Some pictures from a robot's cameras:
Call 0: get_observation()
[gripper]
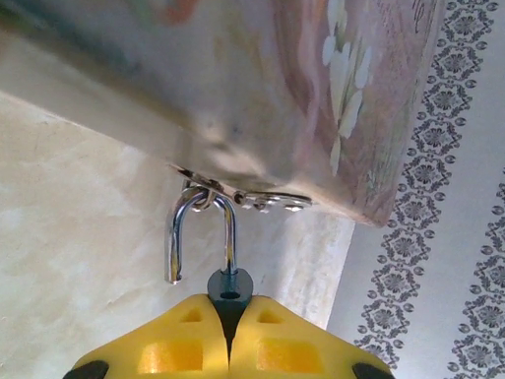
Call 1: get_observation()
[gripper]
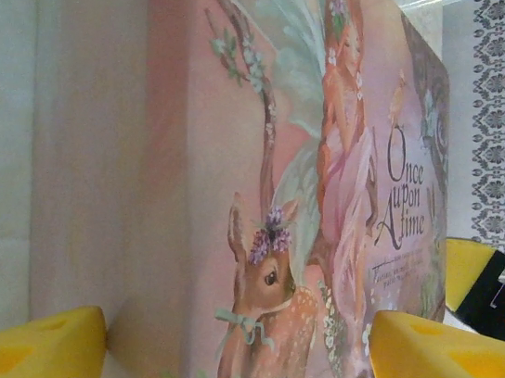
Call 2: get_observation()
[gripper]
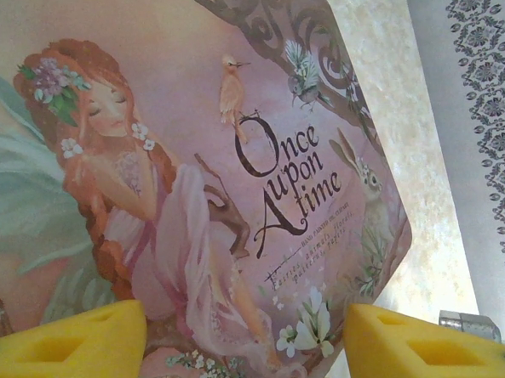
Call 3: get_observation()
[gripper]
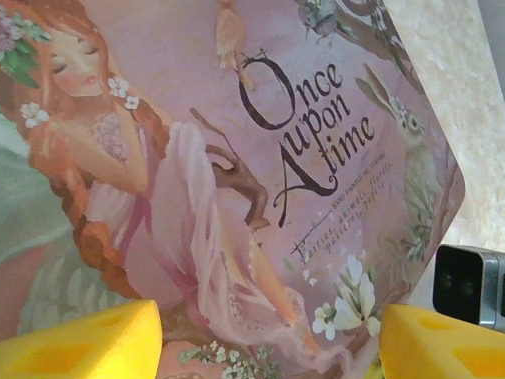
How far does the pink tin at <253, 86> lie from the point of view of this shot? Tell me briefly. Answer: Its depth is about 0.138 meters.
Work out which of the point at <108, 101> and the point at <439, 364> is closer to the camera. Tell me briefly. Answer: The point at <439, 364>.
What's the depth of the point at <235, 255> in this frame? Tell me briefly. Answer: Somewhere near 0.123 meters.
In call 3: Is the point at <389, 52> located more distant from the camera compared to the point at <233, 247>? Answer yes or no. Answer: yes
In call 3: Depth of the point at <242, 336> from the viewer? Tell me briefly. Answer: It's about 0.120 meters away.
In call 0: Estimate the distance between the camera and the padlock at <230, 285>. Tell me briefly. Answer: Depth: 0.093 meters.
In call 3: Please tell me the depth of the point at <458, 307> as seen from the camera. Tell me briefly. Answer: Close to 0.216 meters.
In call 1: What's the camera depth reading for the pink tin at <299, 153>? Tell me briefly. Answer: Estimated at 0.105 meters.
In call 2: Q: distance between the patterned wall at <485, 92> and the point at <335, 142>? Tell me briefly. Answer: Somewhere around 0.536 meters.
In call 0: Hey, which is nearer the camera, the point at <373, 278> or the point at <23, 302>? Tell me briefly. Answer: The closer one is the point at <23, 302>.
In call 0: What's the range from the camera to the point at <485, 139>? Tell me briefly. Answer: The depth is 0.596 meters.
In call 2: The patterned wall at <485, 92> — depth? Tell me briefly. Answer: I'd say 0.575 meters.
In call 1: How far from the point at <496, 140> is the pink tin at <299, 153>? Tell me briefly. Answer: The distance is about 0.668 meters.
